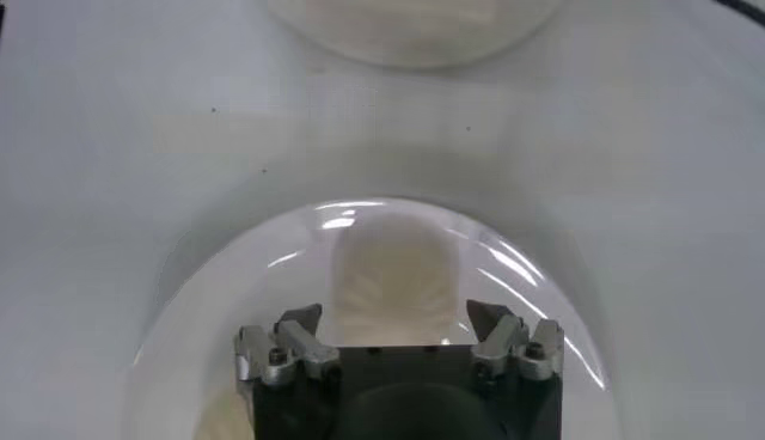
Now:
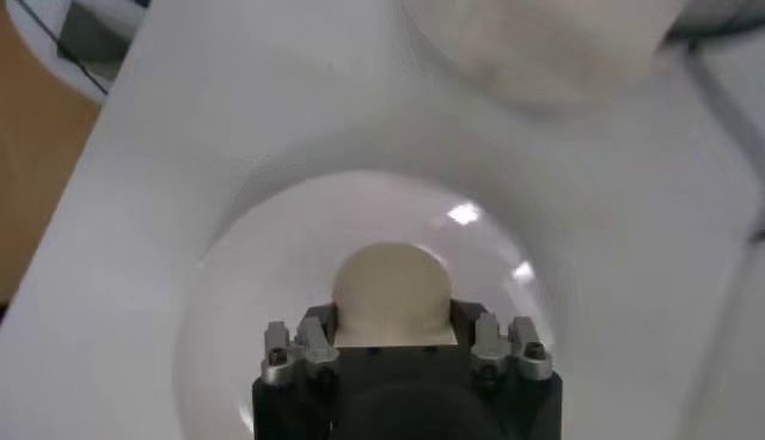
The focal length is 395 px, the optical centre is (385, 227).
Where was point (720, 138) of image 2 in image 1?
[692, 22]
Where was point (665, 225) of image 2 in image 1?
[670, 144]
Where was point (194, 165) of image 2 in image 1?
[94, 278]
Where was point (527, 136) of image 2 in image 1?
[467, 103]
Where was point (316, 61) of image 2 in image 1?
[195, 110]
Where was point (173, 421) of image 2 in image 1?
out of view
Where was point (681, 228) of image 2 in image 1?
[692, 141]
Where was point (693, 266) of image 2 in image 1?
[726, 178]
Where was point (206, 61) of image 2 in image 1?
[72, 156]
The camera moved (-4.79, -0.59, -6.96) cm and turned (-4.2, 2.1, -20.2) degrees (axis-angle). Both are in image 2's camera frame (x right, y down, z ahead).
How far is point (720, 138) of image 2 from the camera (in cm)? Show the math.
Same point in image 1: (692, 22)
Lens distortion: small
Corrected for the turn = (692, 22) rotated by (4.2, -2.1, 20.2) degrees = (735, 110)
Shift in y = 110 - 138 = -28 px
Pixels from centre = 110 - 227 = -117 px
Depth = (focal length × move down - pixels from centre × move ahead) / shift = (395 × (-0.59) - (-117) × (-6.96)) / (-28) = (-233.05 - 814.32) / (-28) = -1047.37 / (-28) = 37.4 cm
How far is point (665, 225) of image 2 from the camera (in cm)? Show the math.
Same point in image 1: (670, 144)
Lens distortion: small
Corrected for the turn = (670, 144) rotated by (4.2, -2.1, 20.2) degrees = (667, 217)
Shift in y = 217 - 225 = -8 px, too small to triangulate
Depth by eye ≈ 37.6 cm
